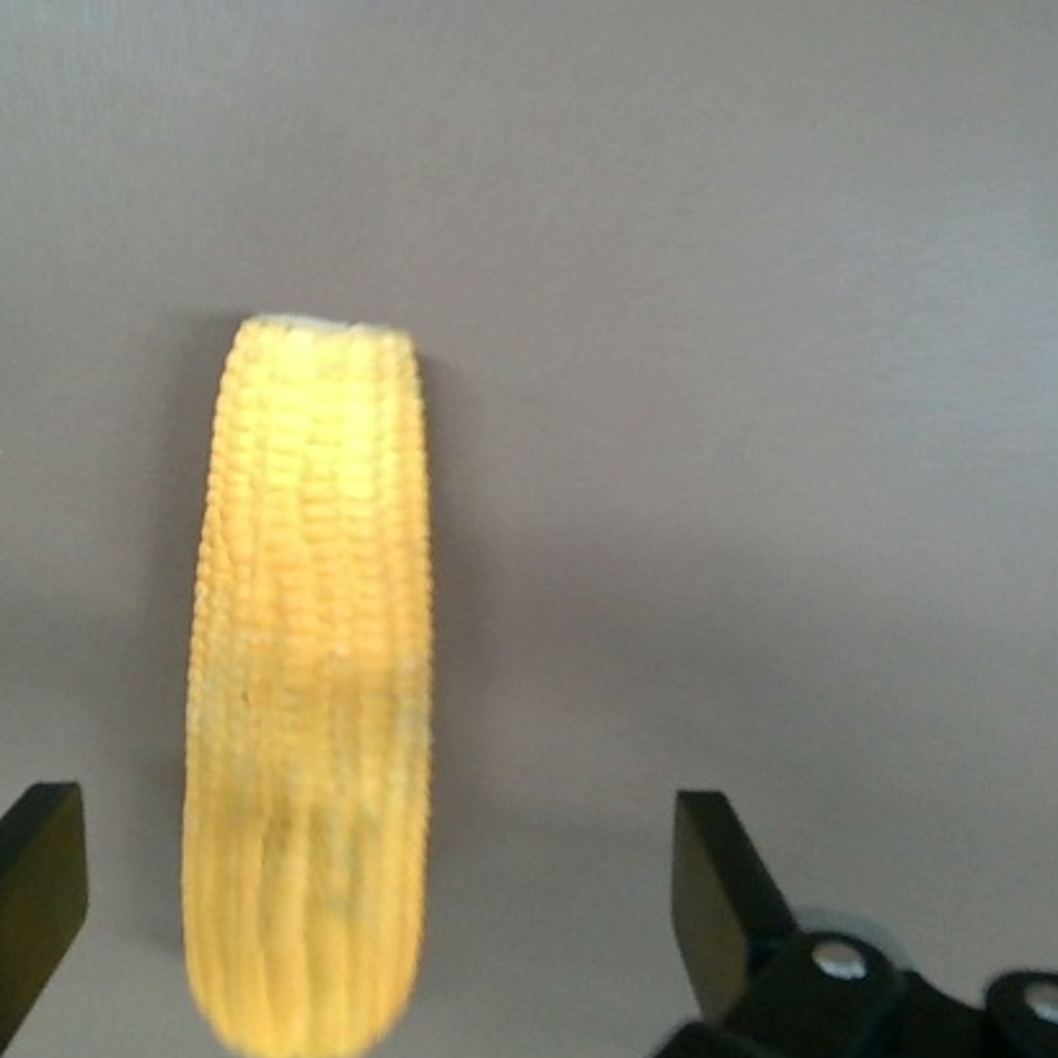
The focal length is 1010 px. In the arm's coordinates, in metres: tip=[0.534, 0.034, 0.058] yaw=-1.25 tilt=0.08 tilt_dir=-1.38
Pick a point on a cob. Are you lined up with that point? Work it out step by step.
Cob: pixel (309, 704)
Going straight down, the gripper lands at: (384, 743)
Error right in the picture ≈ -0.014 m
Error up in the picture ≈ 0.009 m
Picture right, in the arm's axes = (cos(yaw), sin(yaw)) = (cos(-1.25), sin(-1.25)) = (0.315, -0.949)
Picture up, in the arm's axes = (-sin(yaw), cos(yaw)) = (0.949, 0.315)
Move = error right · picture right + error up · picture up = -0.014 · (0.315, -0.949) + 0.009 · (0.949, 0.315) = (0.004, 0.016) m
Goal = tip + move = (0.534, 0.034) + (0.004, 0.016) = (0.538, 0.050) m
Length of the move = √(0.004² + 0.016²) = 0.016 m
Lined up (within 0.02 m)? 0.016 < 0.02, so yes
